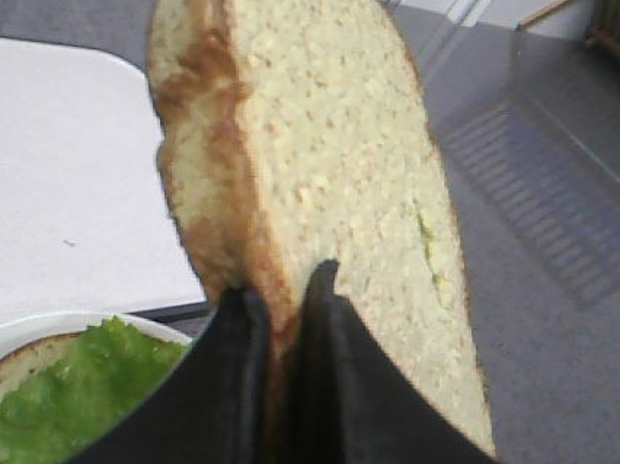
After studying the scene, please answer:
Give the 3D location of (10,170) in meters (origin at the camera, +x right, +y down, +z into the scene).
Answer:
(-0.172, -0.035, 0.406)

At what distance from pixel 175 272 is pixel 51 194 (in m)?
0.085

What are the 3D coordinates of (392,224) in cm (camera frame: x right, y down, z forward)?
(1.8, -0.2, 15.9)

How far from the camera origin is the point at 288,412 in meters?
0.112

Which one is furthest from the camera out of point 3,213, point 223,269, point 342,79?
point 3,213

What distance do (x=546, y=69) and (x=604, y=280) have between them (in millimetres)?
552

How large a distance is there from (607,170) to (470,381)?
86.6cm

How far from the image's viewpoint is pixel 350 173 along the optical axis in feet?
0.478

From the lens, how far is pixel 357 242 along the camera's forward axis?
14.2 cm

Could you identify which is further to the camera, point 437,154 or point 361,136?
point 437,154

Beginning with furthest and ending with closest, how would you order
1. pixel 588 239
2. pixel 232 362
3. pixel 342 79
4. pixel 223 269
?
pixel 588 239
pixel 342 79
pixel 223 269
pixel 232 362

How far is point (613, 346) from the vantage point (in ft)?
2.099

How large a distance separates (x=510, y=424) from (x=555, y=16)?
97.6 cm

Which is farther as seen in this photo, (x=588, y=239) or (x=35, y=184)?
(x=588, y=239)

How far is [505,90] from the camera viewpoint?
98.4 cm

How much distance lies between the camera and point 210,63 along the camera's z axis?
0.392 feet

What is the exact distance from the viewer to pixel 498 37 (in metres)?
1.161

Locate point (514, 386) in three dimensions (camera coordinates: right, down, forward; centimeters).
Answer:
(14.5, 10.9, 52.4)

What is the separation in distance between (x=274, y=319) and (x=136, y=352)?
0.231 meters

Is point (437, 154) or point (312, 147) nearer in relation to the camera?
point (312, 147)

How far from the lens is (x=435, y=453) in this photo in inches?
2.98

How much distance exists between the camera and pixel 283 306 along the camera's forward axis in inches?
4.53

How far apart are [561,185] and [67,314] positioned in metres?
0.654
